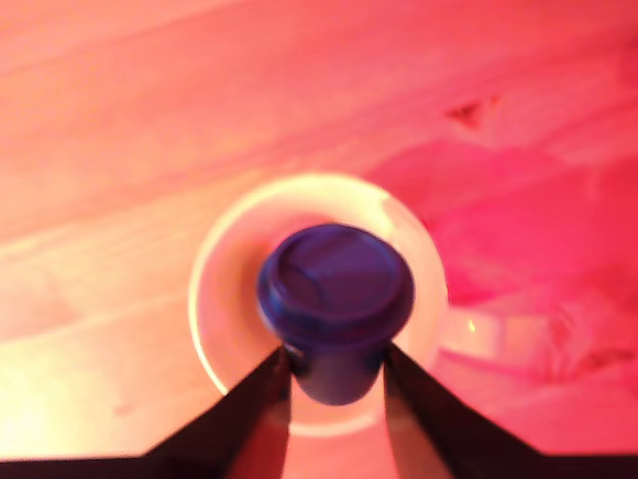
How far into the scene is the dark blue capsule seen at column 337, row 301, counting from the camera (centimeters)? Roughly 9 centimeters.
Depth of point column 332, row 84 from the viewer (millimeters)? Roughly 241 millimeters.
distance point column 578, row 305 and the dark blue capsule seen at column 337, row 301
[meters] Roughly 0.19 meters.
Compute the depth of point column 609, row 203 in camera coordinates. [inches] Roughly 9 inches.
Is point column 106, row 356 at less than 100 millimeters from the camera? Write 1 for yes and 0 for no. 0
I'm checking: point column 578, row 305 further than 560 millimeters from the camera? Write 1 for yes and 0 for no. 0
